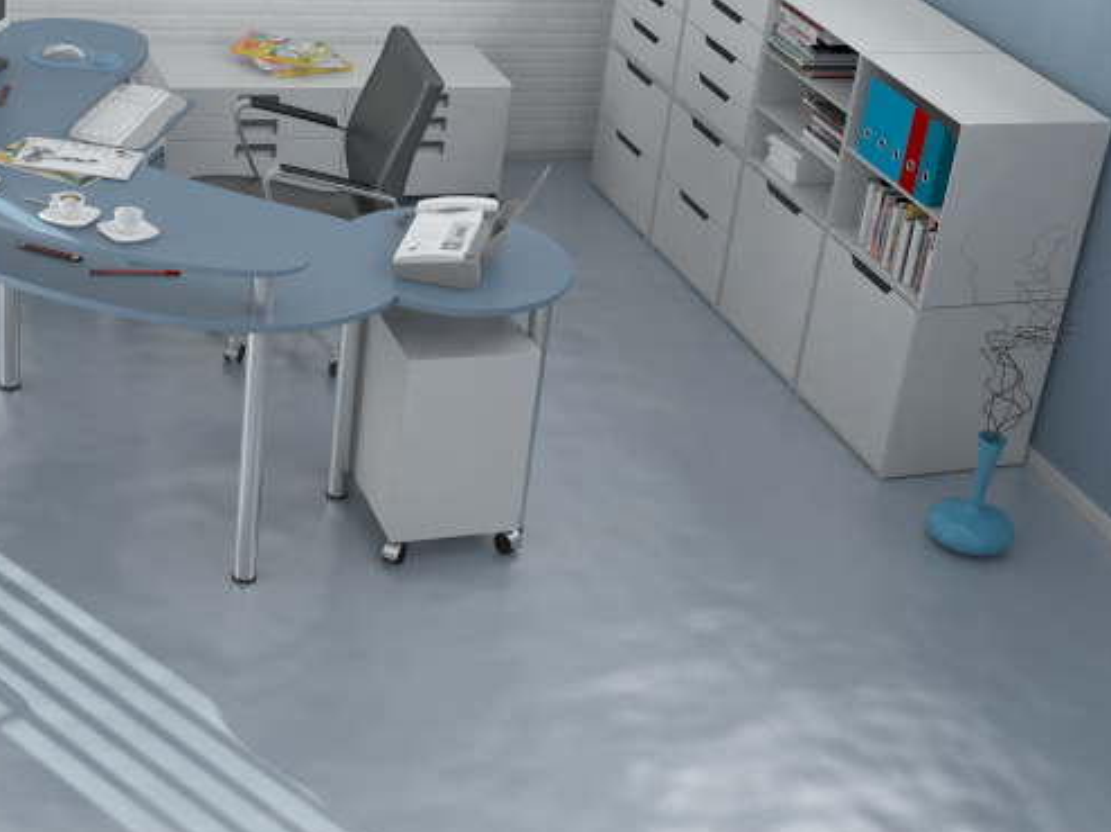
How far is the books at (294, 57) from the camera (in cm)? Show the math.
Endpoints: (238, 49), (349, 65)
True size ≈ 39.5 cm
Size in pixels = √((349 - 238)² + (65 - 49)²) = 112 px
Focal length ≈ 1990 px
Distance from the camera = focal length · true size / size in pixels = 1990 · 39.5 / 112 = 701.8 cm
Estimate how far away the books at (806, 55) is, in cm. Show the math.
Endpoints: (766, 46), (858, 60)
True size ≈ 29.9 cm
Size in pixels = √((858 - 766)² + (60 - 46)²) = 93 px
Distance from the camera = focal length · true size / size in pixels = 1990 · 29.9 / 93 = 639.8 cm
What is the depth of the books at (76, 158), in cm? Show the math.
Endpoints: (19, 150), (134, 169)
True size ≈ 31.1 cm
Size in pixels = √((134 - 19)² + (169 - 150)²) = 117 px
Distance from the camera = focal length · true size / size in pixels = 1990 · 31.1 / 117 = 529.0 cm
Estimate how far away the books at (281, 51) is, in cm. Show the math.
Endpoints: (232, 47), (345, 67)
True size ≈ 40.4 cm
Size in pixels = √((345 - 232)² + (67 - 47)²) = 115 px
Distance from the camera = focal length · true size / size in pixels = 1990 · 40.4 / 115 = 699.1 cm
